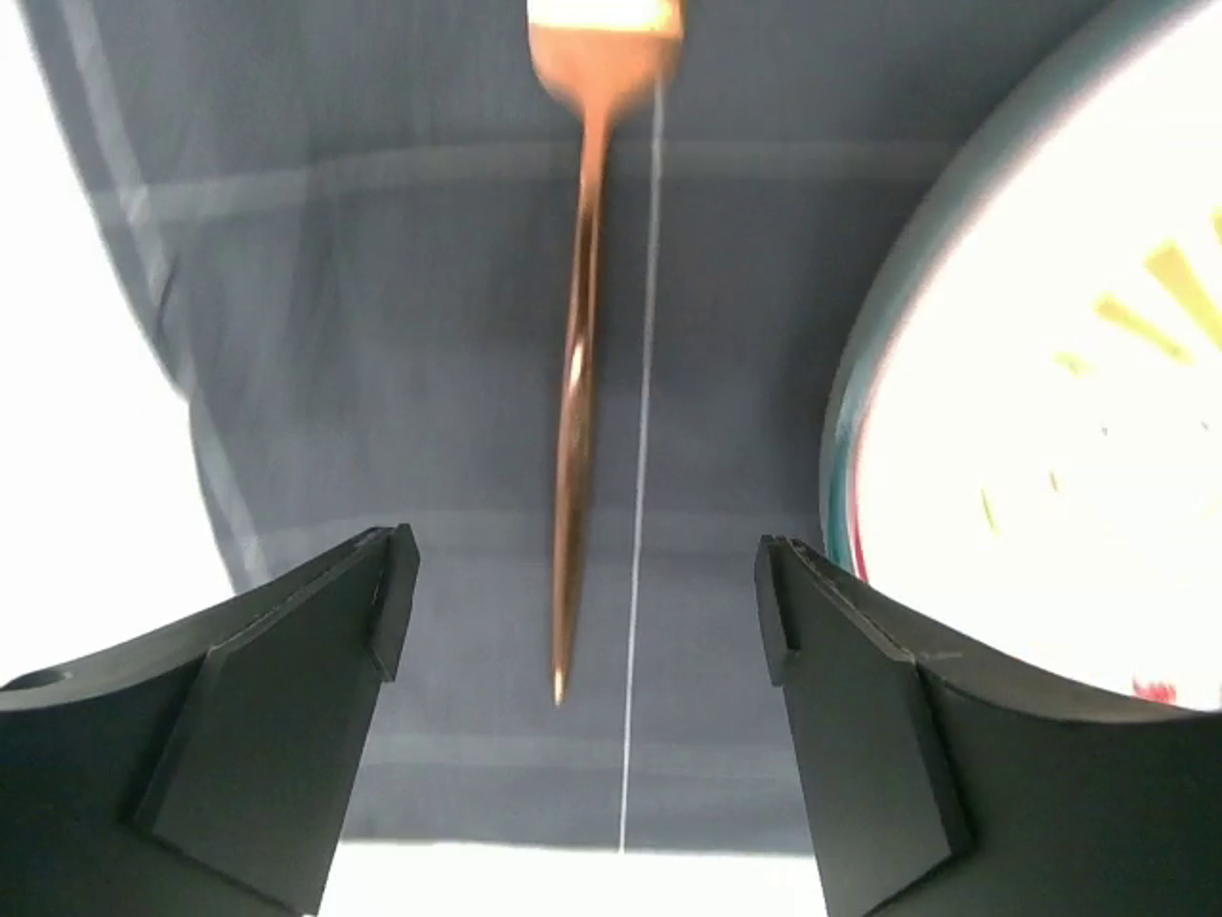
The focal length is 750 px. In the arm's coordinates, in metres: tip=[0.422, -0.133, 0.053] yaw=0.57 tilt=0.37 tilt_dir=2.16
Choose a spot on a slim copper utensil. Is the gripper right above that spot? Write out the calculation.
Slim copper utensil: pixel (600, 52)
Where the gripper would land: (587, 468)
Gap right in the picture ≈ 0.003 m
Gap up in the picture ≈ 0.087 m
Picture right, in the arm's axes = (cos(yaw), sin(yaw)) = (cos(0.57), sin(0.57)) = (0.842, 0.540)
Picture up, in the arm's axes = (-sin(yaw), cos(yaw)) = (-0.540, 0.842)
Move = gap right × picture right + gap up × picture up = 0.003 × (0.842, 0.540) + 0.087 × (-0.540, 0.842) = (-0.044, 0.075) m
New position = tip + move = (0.422, -0.133) + (-0.044, 0.075) = (0.378, -0.058) m
Length of the move = √((-0.044)² + 0.075²) = 0.087 m
Lined up (within 0.02 m)? 0.087 ≥ 0.02, so no
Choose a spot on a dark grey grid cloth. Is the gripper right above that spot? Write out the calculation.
Dark grey grid cloth: pixel (333, 186)
Where the gripper would land: (587, 468)
Gap right in the picture ≈ -0.046 m
Gap up in the picture ≈ 0.065 m
Picture right, in the arm's axes = (cos(yaw), sin(yaw)) = (cos(0.57), sin(0.57)) = (0.842, 0.540)
Picture up, in the arm's axes = (-sin(yaw), cos(yaw)) = (-0.540, 0.842)
Move = gap right × picture right + gap up × picture up = -0.046 × (0.842, 0.540) + 0.065 × (-0.540, 0.842) = (-0.074, 0.030) m
New position = tip + move = (0.422, -0.133) + (-0.074, 0.030) = (0.348, -0.103) m
Length of the move = √((-0.074)² + 0.030²) = 0.080 m
Lined up (within 0.02 m)? 0.080 ≥ 0.02, so no
